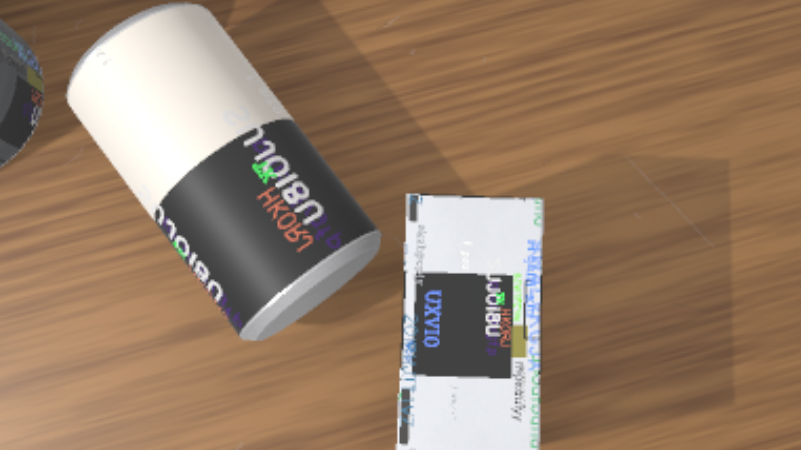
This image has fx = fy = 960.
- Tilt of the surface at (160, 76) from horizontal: 5°
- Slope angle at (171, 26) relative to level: 32°
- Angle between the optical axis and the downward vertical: 8°
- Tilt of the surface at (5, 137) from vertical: 0°
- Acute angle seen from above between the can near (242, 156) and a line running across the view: 52°
